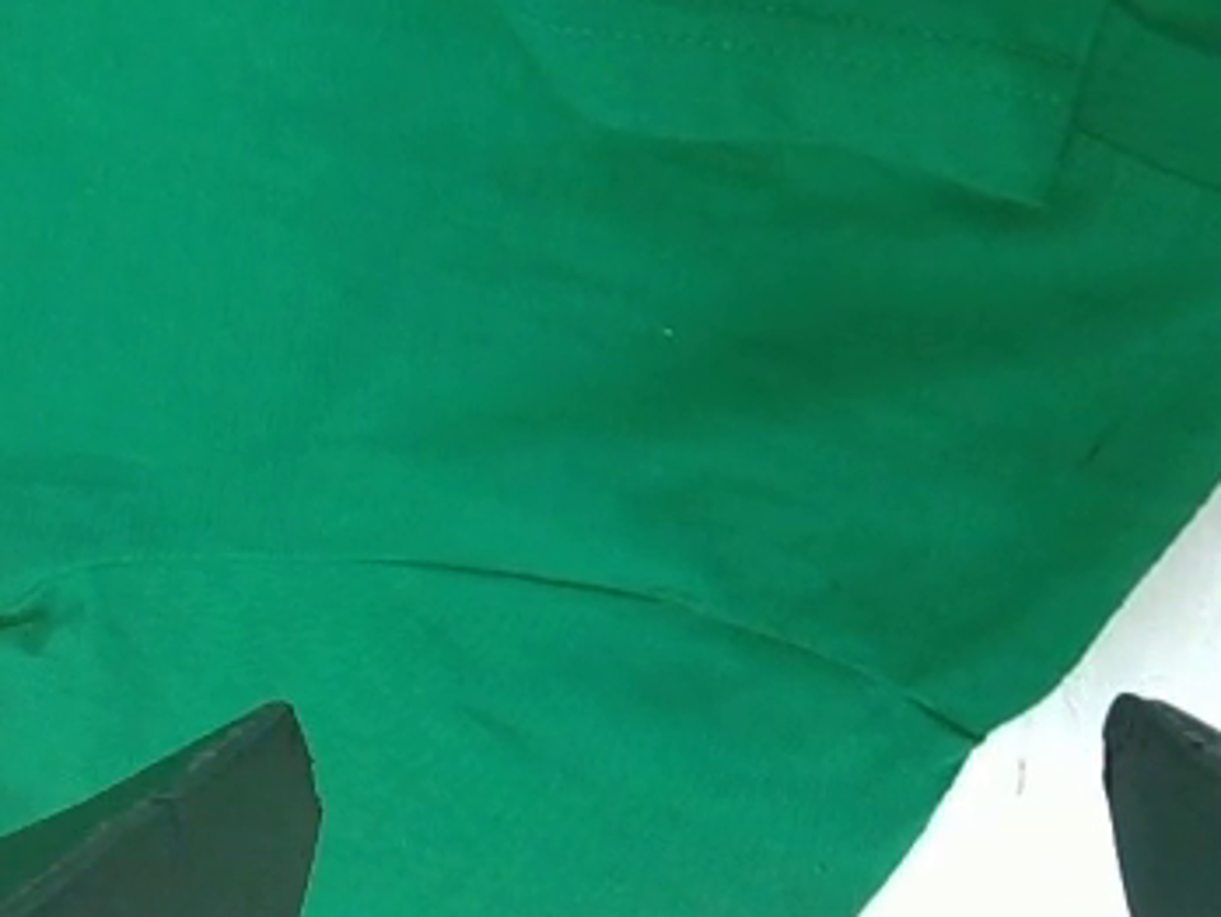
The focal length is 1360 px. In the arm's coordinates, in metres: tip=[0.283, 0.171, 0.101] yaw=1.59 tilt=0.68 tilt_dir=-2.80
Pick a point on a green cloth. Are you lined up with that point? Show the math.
Green cloth: at (575, 253)
Going straight down, the gripper lands at: (837, 567)
Offset right in the image ~ -0.046 m
Offset up in the image ~ 0.052 m
Image right, in the arm's axes = (cos(yaw), sin(yaw)) = (cos(1.59), sin(1.59)) = (-0.019, 1.000)
Image up, in the arm's axes = (-sin(yaw), cos(yaw)) = (-1.000, -0.019)
Move = offset right * image right + offset up * image up = -0.046 * (-0.019, 1.000) + 0.052 * (-1.000, -0.019) = (-0.051, -0.047) m
Goal = tip + move = (0.283, 0.171) + (-0.051, -0.047) = (0.232, 0.124) m
Length of the move = sqrt((-0.051)**2 + (-0.047)**2) = 0.069 m
Lined up (within 0.02 m)? 0.069 >= 0.02, so no
